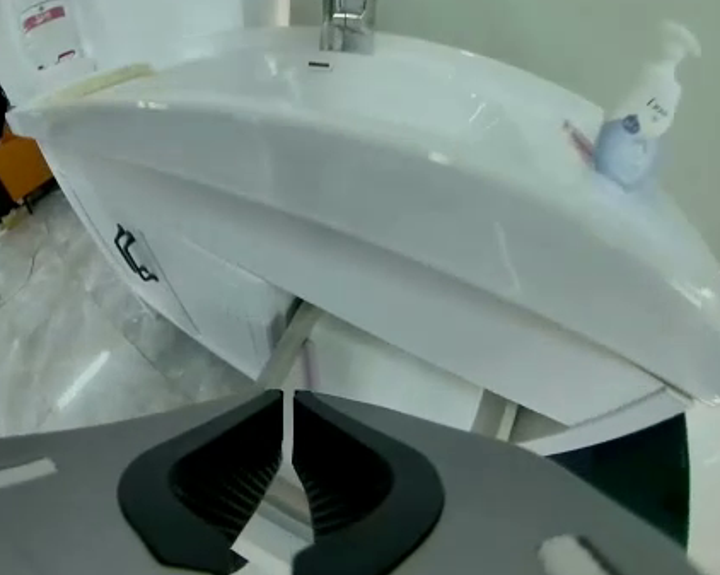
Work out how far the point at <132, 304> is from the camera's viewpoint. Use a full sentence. In camera coordinates, the point at <132, 304> has a depth of 73.6 cm.
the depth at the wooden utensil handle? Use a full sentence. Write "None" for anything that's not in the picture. None
